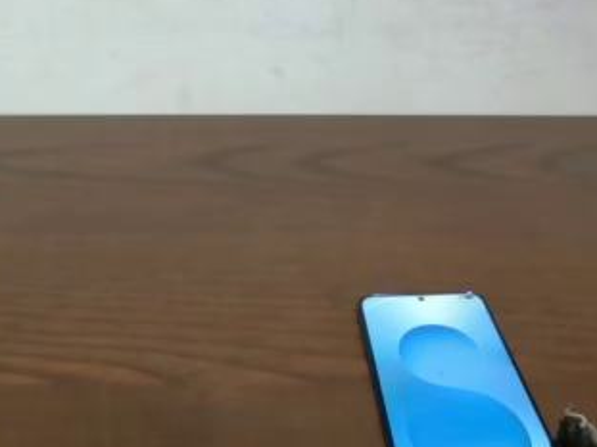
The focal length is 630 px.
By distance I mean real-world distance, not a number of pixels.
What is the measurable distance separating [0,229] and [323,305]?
23.8 cm

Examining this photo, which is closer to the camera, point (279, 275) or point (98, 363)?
point (98, 363)

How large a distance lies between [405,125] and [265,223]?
0.712 feet

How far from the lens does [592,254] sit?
0.426 m

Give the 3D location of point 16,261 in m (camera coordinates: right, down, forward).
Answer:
(-0.186, 0.025, 0.399)

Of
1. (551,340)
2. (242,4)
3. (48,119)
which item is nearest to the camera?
(551,340)

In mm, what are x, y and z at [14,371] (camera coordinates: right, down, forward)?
(-150, 78, 319)

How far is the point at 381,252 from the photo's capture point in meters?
0.421

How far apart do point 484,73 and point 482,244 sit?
0.234 m

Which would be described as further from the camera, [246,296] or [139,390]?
[246,296]

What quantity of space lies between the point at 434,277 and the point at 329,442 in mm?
148

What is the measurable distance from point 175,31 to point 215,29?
0.119ft

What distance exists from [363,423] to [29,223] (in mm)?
281

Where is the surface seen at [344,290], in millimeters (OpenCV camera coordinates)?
(28, 42, 386)

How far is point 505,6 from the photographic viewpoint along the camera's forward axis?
570 mm

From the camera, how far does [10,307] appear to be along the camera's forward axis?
0.360 m

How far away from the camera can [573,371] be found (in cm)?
33.4

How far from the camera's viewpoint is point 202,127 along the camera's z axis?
1.911 feet

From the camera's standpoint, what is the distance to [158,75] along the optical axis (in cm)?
58.1

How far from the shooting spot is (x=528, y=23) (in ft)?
1.903

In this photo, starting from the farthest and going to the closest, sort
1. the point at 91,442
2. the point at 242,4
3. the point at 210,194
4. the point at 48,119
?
1. the point at 48,119
2. the point at 242,4
3. the point at 210,194
4. the point at 91,442

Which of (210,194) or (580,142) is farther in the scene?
(580,142)

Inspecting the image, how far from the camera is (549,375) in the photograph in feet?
1.089
